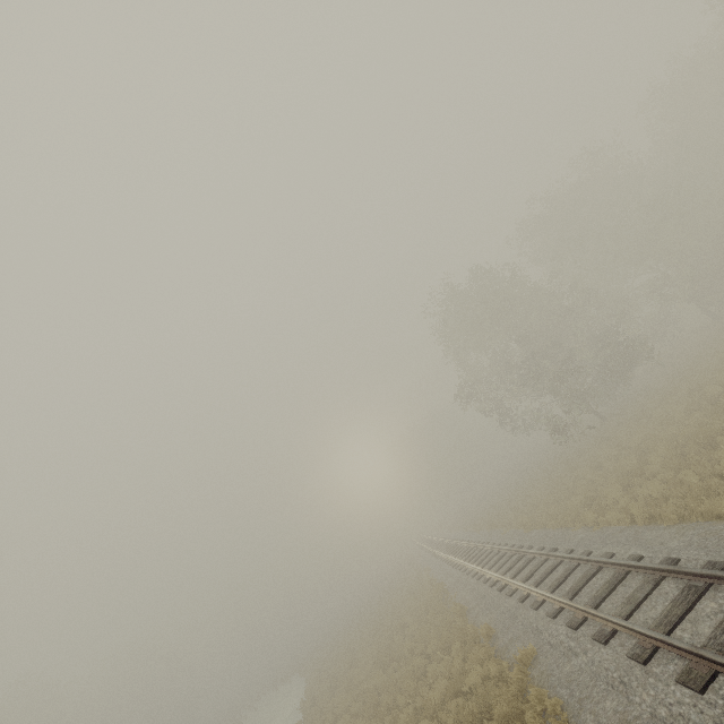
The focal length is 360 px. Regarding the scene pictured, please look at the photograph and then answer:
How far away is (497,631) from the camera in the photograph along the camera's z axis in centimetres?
1170

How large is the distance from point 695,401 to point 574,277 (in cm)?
1725

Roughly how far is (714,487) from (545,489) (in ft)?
53.9

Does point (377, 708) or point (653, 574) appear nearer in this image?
point (653, 574)

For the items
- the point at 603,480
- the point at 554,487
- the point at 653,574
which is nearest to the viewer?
the point at 653,574

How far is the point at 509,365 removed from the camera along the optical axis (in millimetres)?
31078

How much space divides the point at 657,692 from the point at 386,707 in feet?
36.9

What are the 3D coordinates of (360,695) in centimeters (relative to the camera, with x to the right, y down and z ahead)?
(-8, 1475, 1603)

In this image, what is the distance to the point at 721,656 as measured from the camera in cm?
498

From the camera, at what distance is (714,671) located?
510 centimetres

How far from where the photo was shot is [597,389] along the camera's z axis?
27.7m

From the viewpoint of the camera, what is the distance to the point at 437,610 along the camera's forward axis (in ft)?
60.7

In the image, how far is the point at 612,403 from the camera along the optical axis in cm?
3400

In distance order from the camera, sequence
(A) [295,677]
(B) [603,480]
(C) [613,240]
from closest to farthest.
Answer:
(B) [603,480]
(C) [613,240]
(A) [295,677]

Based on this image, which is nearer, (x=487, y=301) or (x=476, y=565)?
(x=476, y=565)

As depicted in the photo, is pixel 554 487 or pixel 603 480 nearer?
pixel 603 480
